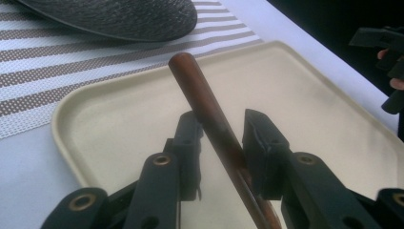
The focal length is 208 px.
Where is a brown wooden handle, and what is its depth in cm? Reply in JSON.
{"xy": [200, 91], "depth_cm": 8.7}
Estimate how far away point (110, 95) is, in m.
0.158
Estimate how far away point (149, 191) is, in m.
0.056
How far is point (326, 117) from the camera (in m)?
0.286
